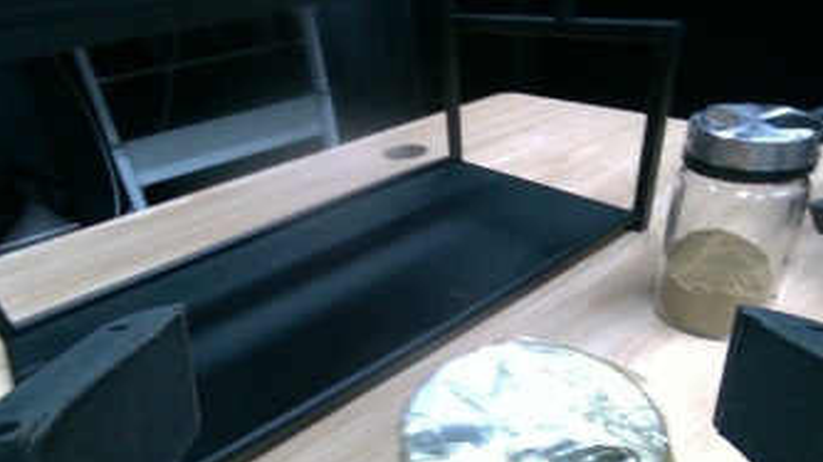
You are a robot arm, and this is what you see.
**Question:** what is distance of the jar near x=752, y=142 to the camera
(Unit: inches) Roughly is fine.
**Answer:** 7

